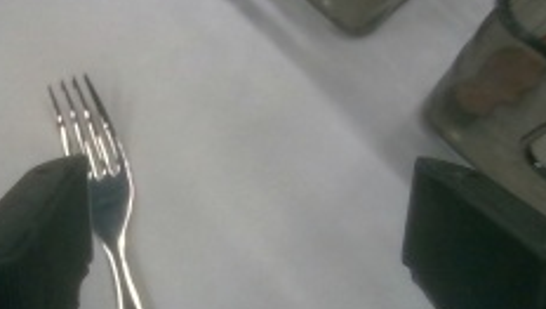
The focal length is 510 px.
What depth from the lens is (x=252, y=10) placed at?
0.227 m

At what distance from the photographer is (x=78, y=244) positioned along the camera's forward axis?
0.279 ft

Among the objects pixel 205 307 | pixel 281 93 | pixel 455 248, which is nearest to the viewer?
pixel 455 248

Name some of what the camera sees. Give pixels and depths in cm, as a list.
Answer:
- fork (109, 213): 19.9 cm

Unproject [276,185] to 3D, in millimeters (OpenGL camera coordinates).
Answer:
(1, -12, -206)

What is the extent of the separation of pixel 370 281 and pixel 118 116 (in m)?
0.120

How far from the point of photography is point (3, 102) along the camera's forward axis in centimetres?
21.1

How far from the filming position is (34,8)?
22.5 centimetres

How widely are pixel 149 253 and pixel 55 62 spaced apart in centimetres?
9.6

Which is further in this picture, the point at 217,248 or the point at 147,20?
the point at 147,20

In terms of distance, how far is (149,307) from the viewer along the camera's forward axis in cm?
19.1

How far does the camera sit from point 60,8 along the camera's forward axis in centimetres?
22.5

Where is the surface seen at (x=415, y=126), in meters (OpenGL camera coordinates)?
(0.056, 0.011, -0.215)

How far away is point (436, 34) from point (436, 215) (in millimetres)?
153

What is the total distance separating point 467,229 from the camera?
0.279 ft

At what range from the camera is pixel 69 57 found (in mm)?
218

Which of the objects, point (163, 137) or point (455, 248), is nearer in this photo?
point (455, 248)

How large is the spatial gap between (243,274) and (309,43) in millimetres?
101
